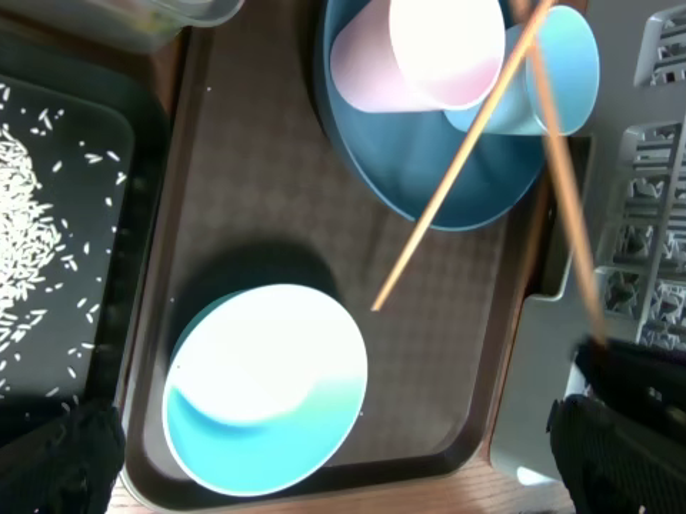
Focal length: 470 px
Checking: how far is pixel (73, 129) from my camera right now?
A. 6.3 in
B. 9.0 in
B. 9.0 in
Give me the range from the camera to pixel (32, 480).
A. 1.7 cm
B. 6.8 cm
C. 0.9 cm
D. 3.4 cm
B. 6.8 cm
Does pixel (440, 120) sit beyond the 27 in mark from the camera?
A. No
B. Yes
A. No
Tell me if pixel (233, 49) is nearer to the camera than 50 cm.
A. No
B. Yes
B. Yes
